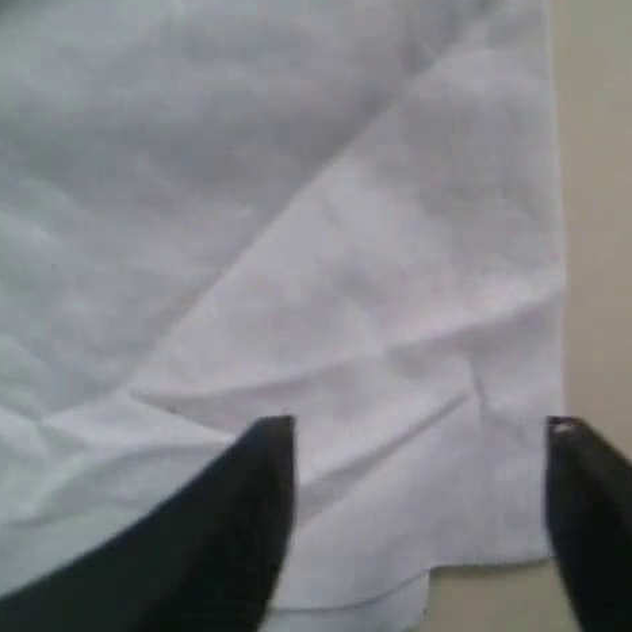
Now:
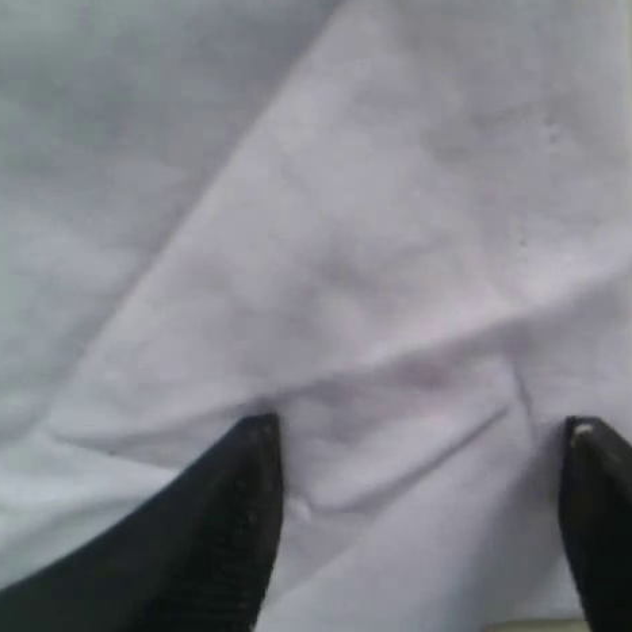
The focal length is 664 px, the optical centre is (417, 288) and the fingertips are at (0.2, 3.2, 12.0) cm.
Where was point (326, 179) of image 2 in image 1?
[350, 220]
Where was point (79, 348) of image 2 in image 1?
[159, 329]
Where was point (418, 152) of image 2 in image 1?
[416, 208]
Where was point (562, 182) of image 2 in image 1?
[511, 235]
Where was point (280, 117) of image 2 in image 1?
[328, 179]
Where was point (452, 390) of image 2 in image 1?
[428, 378]
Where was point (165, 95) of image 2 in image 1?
[246, 156]
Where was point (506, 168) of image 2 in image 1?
[474, 223]
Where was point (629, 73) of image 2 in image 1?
[559, 169]
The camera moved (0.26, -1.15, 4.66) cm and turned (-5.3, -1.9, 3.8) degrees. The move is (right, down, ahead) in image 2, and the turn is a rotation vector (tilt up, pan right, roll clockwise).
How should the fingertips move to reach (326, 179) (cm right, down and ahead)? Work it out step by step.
In image 1: (350, 220)
Lens distortion: small
With the camera's turn undone = (350, 220) rotated by (5.3, 1.9, -3.8) degrees = (365, 161)
Shift in x = 365 - 326 = 39 px
Pixels from centre = 365 - 417 = -52 px
Depth = (focal length * move right - pixels from centre * move ahead) / shift = (664 * 0.26 - (-52) * 4.66) / 39 = (172.64 - (-242.32)) / 39 = 414.96 / 39 = 10.6 cm
Right of the camera = (x - centre x) * depth / focal length = (326 - 417) * 10.6 / 664 = -1.5 cm
Down from the camera = (y - centre y) * depth / focal length = (179 - 288) * 10.6 / 664 = -1.7 cm
From the fingertips = (right, down, depth) - fingertips = (-1.5, -1.7, 10.6) - (0.2, 3.2, 12.0) = (-1.7, -4.9, -1.4) cm
Would closing now pinch that exact spot? no
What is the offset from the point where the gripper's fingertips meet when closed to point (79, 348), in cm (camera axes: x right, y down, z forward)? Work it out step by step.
In image 1: (159, 329)
Lens distortion: small
With the camera's turn undone = (159, 329) rotated by (5.3, 1.9, -3.8) degrees = (186, 283)
Shift in x = 186 - 79 = 107 px
Pixels from centre = 186 - 417 = -231 px
Depth = (focal length * move right - pixels from centre * move ahead) / shift = (664 * 0.26 - (-231) * 4.66) / 107 = (172.64 - (-1076.46)) / 107 = 1249.1 / 107 = 11.7 cm
Right of the camera = (x - centre x) * depth / focal length = (79 - 417) * 11.7 / 664 = -6.0 cm
Down from the camera = (y - centre y) * depth / focal length = (348 - 288) * 11.7 / 664 = 1.1 cm
From the fingertips = (right, down, depth) - fingertips = (-6.0, 1.1, 11.7) - (0.2, 3.2, 12.0) = (-6.2, -2.1, -0.3) cm
Would closing now pinch that exact spot? no
